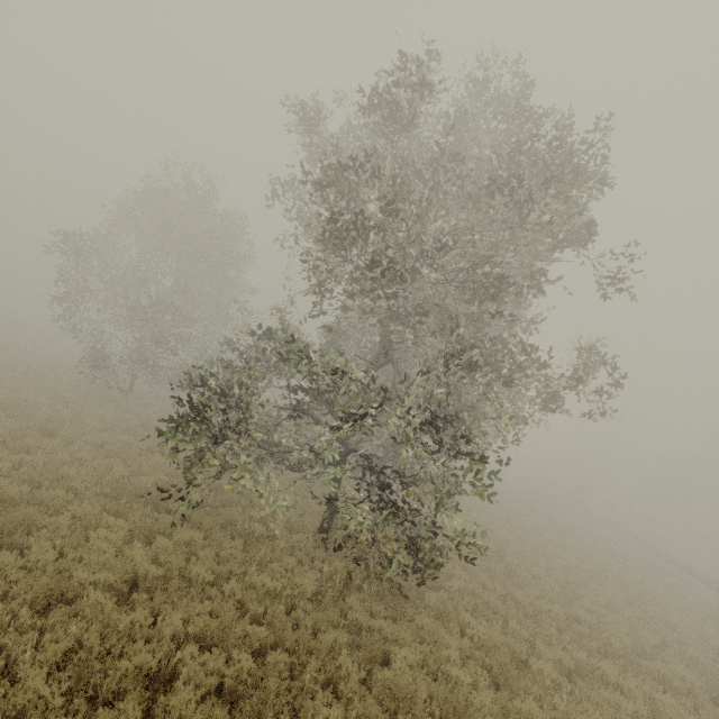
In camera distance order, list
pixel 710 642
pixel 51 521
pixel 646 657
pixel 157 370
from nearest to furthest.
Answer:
pixel 51 521, pixel 646 657, pixel 710 642, pixel 157 370

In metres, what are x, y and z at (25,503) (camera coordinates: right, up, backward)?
(-7.91, -3.42, -8.51)

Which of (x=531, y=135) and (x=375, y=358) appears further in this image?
(x=375, y=358)

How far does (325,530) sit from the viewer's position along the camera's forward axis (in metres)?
12.2

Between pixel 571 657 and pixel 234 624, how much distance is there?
9681mm

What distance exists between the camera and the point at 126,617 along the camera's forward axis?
6.09 m

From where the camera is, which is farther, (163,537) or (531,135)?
(163,537)

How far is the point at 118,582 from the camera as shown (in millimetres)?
7230

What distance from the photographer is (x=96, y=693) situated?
5.21 metres

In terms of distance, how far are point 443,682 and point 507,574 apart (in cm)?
961

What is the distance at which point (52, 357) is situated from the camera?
32.2 meters

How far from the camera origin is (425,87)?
25.0 ft

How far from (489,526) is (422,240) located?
71.8ft

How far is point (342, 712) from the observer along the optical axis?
586cm

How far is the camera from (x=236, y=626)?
23.1 feet

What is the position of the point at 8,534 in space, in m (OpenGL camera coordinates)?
(-7.31, -3.64, -7.49)

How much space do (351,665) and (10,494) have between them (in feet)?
28.6

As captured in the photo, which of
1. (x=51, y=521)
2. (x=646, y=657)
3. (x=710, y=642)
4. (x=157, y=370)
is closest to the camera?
(x=51, y=521)

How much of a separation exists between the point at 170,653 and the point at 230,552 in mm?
3472

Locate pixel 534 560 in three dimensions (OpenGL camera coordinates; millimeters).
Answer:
(8922, -10241, -18359)

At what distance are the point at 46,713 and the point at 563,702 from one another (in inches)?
377

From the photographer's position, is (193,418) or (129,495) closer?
(193,418)

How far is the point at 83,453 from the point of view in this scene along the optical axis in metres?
12.6
